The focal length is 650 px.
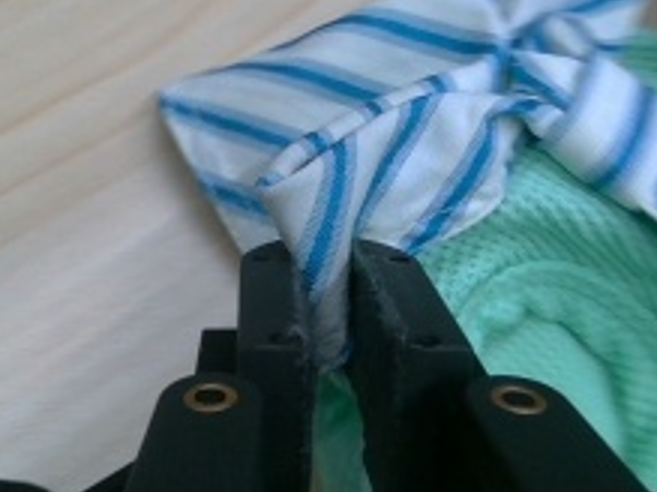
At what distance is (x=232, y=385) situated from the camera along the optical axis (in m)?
0.070

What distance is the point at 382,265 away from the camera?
0.304ft

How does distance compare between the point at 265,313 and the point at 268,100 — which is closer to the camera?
the point at 265,313

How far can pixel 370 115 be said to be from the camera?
0.110m

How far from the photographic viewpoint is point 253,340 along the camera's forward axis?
0.249 feet

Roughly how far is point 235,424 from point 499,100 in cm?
7.8

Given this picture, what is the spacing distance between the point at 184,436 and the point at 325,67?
78 mm

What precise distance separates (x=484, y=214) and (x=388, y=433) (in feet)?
0.167

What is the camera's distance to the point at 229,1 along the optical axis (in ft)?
0.561

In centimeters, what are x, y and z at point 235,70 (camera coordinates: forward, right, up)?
(12.7, -1.9, 3.5)

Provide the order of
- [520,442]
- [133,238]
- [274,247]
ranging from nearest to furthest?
[520,442] → [274,247] → [133,238]

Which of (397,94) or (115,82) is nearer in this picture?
(397,94)

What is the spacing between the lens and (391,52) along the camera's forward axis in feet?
0.394

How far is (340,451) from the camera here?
0.324 ft

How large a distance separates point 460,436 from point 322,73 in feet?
0.234

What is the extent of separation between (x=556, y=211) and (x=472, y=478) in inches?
2.39

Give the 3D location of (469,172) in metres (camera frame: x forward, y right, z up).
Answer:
(0.111, 0.023, 0.012)

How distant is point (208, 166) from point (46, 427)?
0.057 m

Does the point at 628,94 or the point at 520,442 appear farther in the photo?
the point at 628,94

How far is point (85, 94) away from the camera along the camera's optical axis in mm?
149

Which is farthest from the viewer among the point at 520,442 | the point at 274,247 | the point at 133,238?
the point at 133,238

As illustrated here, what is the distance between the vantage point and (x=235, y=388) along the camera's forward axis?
69 millimetres

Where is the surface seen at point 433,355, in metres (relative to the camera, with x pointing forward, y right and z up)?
(0.074, 0.012, -0.012)
